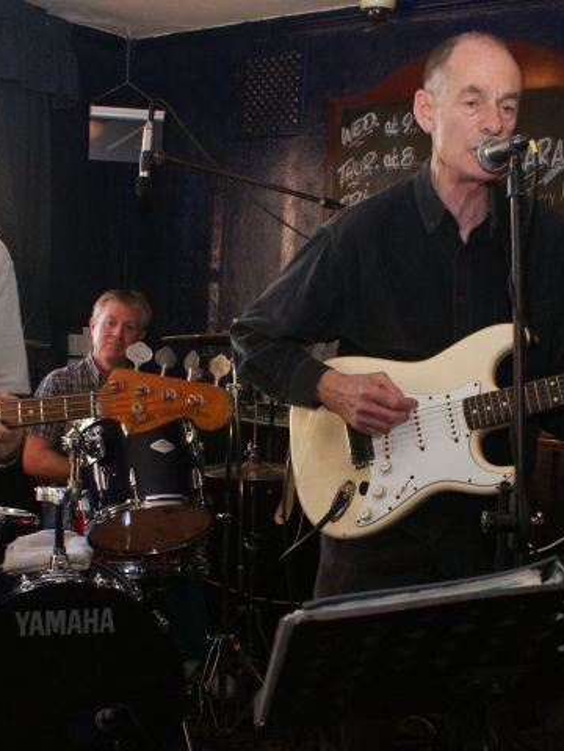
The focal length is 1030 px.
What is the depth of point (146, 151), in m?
4.21
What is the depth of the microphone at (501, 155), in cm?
179.6
